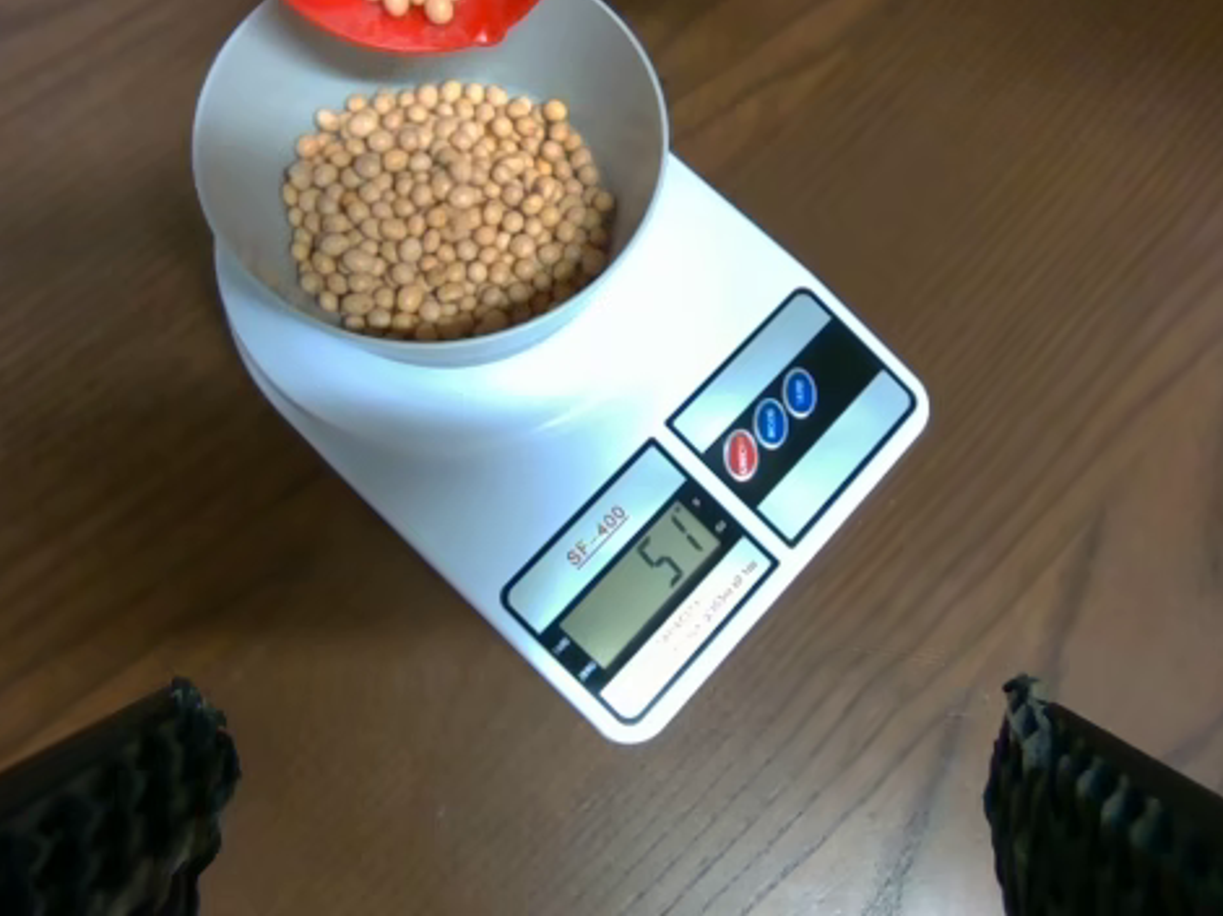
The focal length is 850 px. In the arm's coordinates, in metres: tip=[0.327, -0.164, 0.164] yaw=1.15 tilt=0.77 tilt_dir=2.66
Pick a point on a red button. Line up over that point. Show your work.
Red button: pixel (742, 446)
Where the gripper would land: (581, 727)
Offset right in the image ≈ 0.048 m
Offset up in the image ≈ 0.085 m
Image right, in the arm's axes = (cos(yaw), sin(yaw)) = (cos(1.15), sin(1.15)) = (0.408, 0.913)
Image up, in the arm's axes = (-sin(yaw), cos(yaw)) = (-0.913, 0.408)
Move = offset right * image right + offset up * image up = 0.048 * (0.408, 0.913) + 0.085 * (-0.913, 0.408) = (-0.058, 0.079) m
New position = tip + move = (0.327, -0.164) + (-0.058, 0.079) = (0.269, -0.085) m
Length of the move = sqrt((-0.058)^2 + 0.079^2) = 0.098 m
Already lined up (within 0.02 m)? 0.098 >= 0.02, so no
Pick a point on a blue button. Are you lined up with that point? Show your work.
Blue button: pixel (800, 383)
Where the gripper would land: (581, 727)
Offset right in the image ≈ 0.069 m
Offset up in the image ≈ 0.106 m
Image right, in the arm's axes = (cos(yaw), sin(yaw)) = (cos(1.15), sin(1.15)) = (0.408, 0.913)
Image up, in the arm's axes = (-sin(yaw), cos(yaw)) = (-0.913, 0.408)
Move = offset right * image right + offset up * image up = 0.069 * (0.408, 0.913) + 0.106 * (-0.913, 0.408) = (-0.069, 0.106) m
New position = tip + move = (0.327, -0.164) + (-0.069, 0.106) = (0.258, -0.058) m
Length of the move = sqrt((-0.069)^2 + 0.106^2) = 0.126 m
Lined up (within 0.02 m)? 0.126 >= 0.02, so no
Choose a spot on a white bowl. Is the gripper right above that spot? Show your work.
White bowl: pixel (290, 71)
Where the gripper would land: (581, 727)
Offset right in the image ≈ -0.085 m
Offset up in the image ≈ 0.173 m
Image right, in the arm's axes = (cos(yaw), sin(yaw)) = (cos(1.15), sin(1.15)) = (0.408, 0.913)
Image up, in the arm's axes = (-sin(yaw), cos(yaw)) = (-0.913, 0.408)
Move = offset right * image right + offset up * image up = -0.085 * (0.408, 0.913) + 0.173 * (-0.913, 0.408) = (-0.193, -0.007) m
New position = tip + move = (0.327, -0.164) + (-0.193, -0.007) = (0.134, -0.171) m
Length of the move = sqrt((-0.193)^2 + (-0.007)^2) = 0.193 m
Lined up (within 0.02 m)? 0.193 >= 0.02, so no
